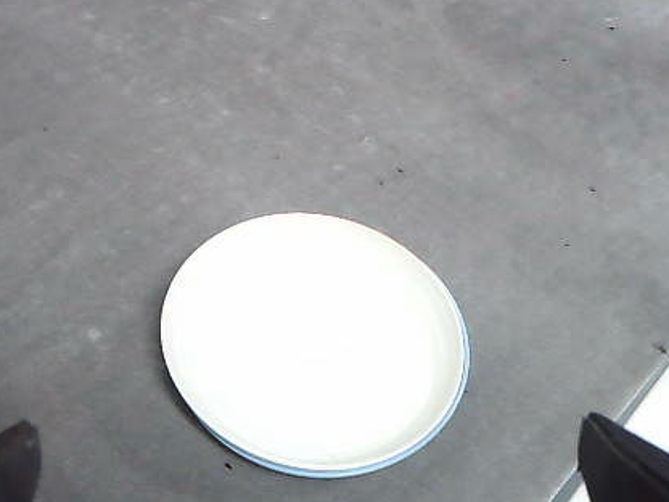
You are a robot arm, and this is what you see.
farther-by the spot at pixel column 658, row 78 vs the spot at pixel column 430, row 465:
28.7 cm
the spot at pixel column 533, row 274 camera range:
57.0 cm
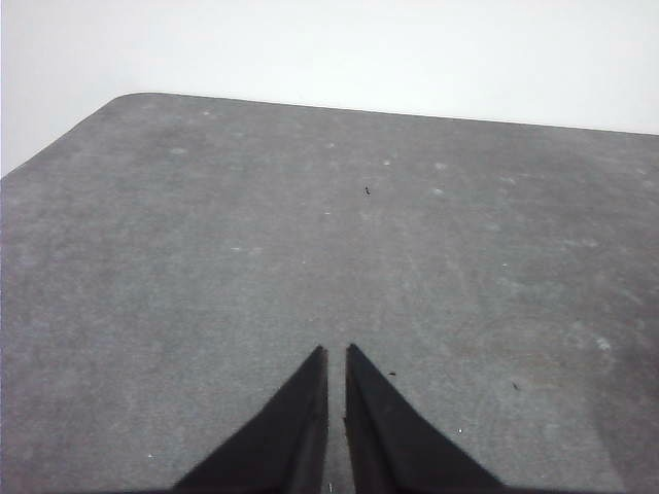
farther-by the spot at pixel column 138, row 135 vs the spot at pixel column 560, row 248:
13.5 cm
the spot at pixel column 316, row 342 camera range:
29.2 cm
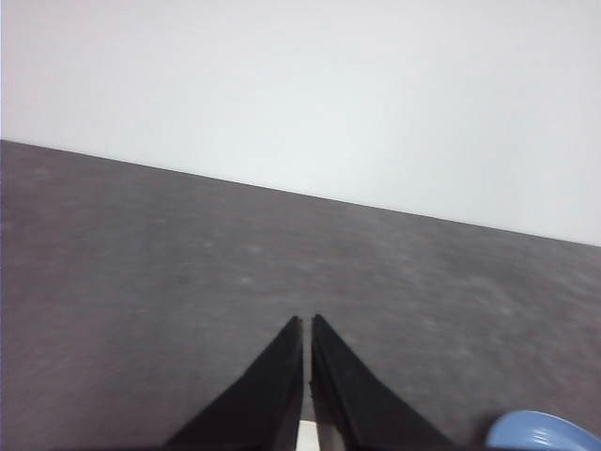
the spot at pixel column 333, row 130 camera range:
74.5 cm
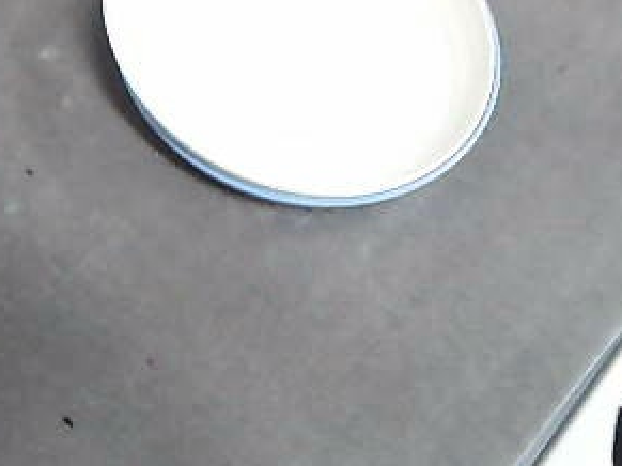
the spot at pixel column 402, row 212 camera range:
48.4 cm
